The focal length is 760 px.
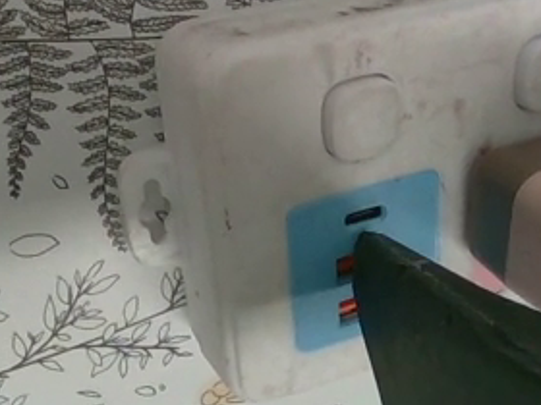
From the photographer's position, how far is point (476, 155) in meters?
0.16

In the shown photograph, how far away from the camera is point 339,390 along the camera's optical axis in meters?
0.21

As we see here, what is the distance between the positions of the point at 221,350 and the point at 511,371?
0.07 m

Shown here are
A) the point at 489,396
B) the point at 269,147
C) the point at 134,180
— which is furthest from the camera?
the point at 134,180

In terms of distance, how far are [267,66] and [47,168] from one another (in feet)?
0.17

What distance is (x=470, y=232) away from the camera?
167 mm

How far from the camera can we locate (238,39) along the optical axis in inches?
5.18

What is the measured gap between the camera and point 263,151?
0.455ft

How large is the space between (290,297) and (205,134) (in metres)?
0.04

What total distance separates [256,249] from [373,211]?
25 millimetres

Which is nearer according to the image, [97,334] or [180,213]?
[180,213]

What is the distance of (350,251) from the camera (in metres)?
0.16

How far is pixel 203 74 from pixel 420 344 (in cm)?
5.5

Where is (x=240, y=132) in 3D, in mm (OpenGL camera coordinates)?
(-6, 13, -135)

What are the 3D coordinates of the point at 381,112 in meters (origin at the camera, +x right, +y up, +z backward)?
(0.020, 0.017, -0.145)

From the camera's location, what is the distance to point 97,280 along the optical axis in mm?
169

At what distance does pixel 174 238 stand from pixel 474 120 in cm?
6.5

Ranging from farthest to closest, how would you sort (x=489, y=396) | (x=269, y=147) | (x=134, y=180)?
(x=134, y=180) > (x=269, y=147) > (x=489, y=396)

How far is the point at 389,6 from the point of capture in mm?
142

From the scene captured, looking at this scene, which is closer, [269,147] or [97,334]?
[269,147]

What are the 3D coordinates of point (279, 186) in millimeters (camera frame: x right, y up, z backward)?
(1, 3, -143)

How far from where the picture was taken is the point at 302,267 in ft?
0.50

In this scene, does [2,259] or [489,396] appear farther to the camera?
[2,259]
